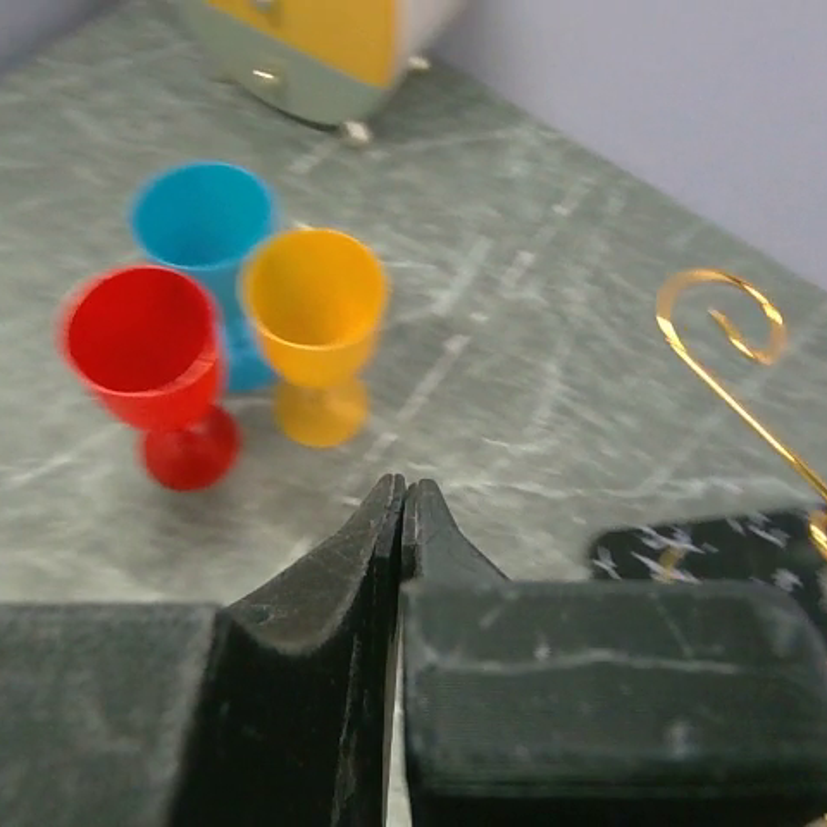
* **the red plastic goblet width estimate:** 7.5 centimeters
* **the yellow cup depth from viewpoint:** 45.1 centimeters
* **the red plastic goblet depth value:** 42.0 centimeters
